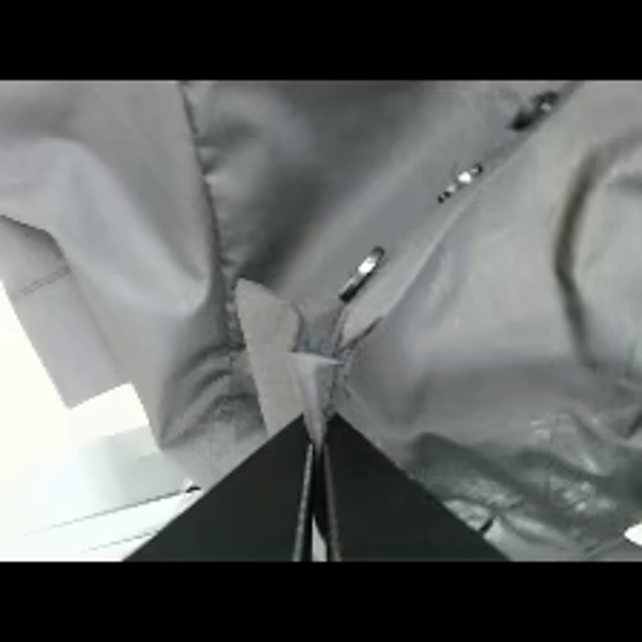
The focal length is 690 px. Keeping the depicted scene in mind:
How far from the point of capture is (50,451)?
11.44 inches

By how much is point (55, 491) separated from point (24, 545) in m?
0.030

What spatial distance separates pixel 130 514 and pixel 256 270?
120mm

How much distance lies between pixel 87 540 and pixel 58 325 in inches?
3.78

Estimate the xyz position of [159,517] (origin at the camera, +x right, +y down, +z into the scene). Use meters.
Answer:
(-0.060, 0.079, 0.295)

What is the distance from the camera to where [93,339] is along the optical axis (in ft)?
0.905

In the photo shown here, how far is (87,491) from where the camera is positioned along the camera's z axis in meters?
0.293

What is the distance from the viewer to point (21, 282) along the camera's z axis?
0.272 meters

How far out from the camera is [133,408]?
0.285m

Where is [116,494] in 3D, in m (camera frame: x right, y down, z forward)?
(-0.078, 0.069, 0.293)

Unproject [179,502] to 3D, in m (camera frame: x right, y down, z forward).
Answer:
(-0.051, 0.073, 0.293)

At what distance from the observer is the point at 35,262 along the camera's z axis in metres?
0.269

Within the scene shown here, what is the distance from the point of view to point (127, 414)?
28.6cm

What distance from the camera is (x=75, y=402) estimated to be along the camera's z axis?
0.929 ft

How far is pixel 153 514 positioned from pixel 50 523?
45 mm

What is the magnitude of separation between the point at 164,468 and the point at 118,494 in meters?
0.023

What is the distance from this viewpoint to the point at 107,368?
10.98 inches
